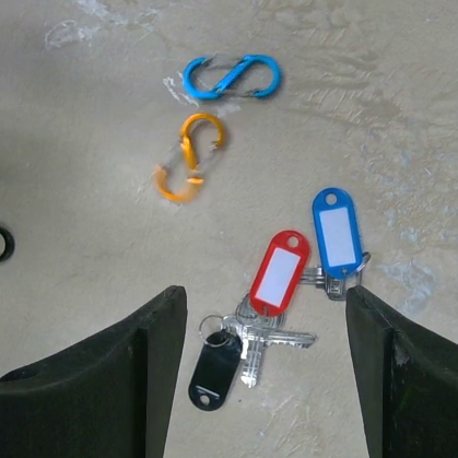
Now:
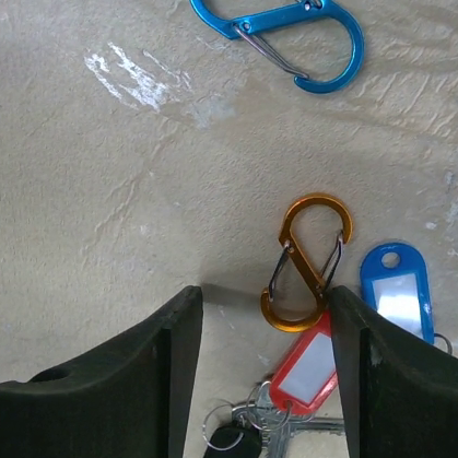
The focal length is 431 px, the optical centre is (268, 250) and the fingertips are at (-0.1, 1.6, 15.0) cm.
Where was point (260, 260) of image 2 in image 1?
[249, 199]
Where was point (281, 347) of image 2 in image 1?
[258, 264]
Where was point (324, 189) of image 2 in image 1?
[289, 153]
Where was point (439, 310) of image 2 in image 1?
[366, 239]
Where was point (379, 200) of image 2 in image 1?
[322, 161]
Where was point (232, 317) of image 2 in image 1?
[228, 241]
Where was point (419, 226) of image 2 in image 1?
[347, 178]
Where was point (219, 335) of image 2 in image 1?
[218, 255]
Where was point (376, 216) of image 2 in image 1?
[321, 171]
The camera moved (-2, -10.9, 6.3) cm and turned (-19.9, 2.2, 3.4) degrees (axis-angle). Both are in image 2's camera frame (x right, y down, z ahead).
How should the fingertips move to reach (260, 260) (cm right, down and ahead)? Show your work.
Match in image 1: (249, 199)
Lens distortion: small
Without the rotation = (249, 199) rotated by (19.9, -2.2, -3.4) degrees = (221, 35)
Shift in y = 35 - 260 = -225 px
Pixels from centre = 35 - 250 = -215 px
Depth = (focal length · move down - pixels from centre · move ahead) / shift = (431 · (-10.9) - (-215) · 6.3) / (-225) = (-4697.9 - (-1354.5)) / (-225) = -3343.4 / (-225) = 14.9 cm
Right of the camera = (x - centre x) · depth / focal length = (260 - 268) · 14.9 / 431 = -0.3 cm
Down from the camera = (y - centre y) · depth / focal length = (260 - 250) · 14.9 / 431 = 0.3 cm
Offset = (right, down, depth) - fingertips = (-0.3, 0.3, 14.9) - (-0.1, 1.6, 15.0) = (-0.2, -1.3, -0.1) cm
Would the fingertips close on that exact spot? maybe
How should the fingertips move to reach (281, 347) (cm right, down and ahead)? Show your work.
Match in image 1: (258, 264)
Lens distortion: small
Without the rotation = (258, 264) rotated by (19.9, -2.2, -3.4) degrees = (237, 111)
Shift in y = 111 - 347 = -236 px
Pixels from centre = 111 - 250 = -139 px
Depth = (focal length · move down - pixels from centre · move ahead) / shift = (431 · (-10.9) - (-139) · 6.3) / (-236) = (-4697.9 - (-875.7)) / (-236) = -3822.2 / (-236) = 16.2 cm
Right of the camera = (x - centre x) · depth / focal length = (281 - 268) · 16.2 / 431 = 0.5 cm
Down from the camera = (y - centre y) · depth / focal length = (347 - 250) · 16.2 / 431 = 3.6 cm
Offset = (right, down, depth) - fingertips = (0.5, 3.6, 16.2) - (-0.1, 1.6, 15.0) = (0.6, 2.0, 1.2) cm
Would the fingertips close on that exact spot? no
